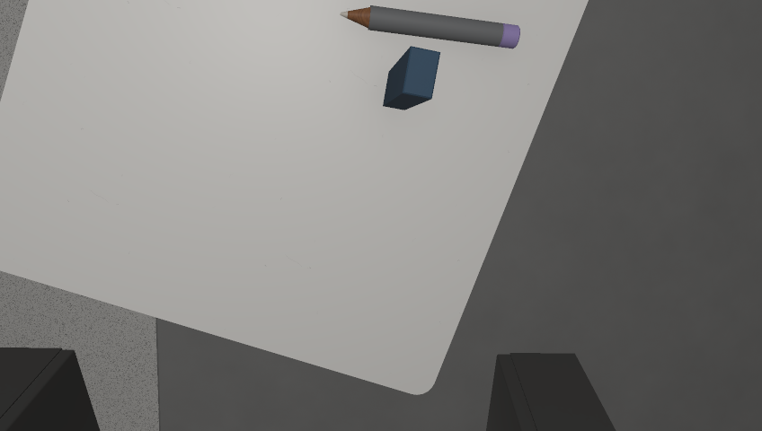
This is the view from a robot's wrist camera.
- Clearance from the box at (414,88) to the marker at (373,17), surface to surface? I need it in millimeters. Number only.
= 28
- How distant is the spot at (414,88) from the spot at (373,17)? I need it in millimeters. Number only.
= 111
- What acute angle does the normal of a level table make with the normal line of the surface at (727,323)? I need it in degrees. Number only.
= 0
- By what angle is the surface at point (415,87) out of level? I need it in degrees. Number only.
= 0
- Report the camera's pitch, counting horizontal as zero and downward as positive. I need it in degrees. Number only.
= 79
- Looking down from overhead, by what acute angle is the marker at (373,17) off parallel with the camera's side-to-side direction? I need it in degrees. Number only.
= 6
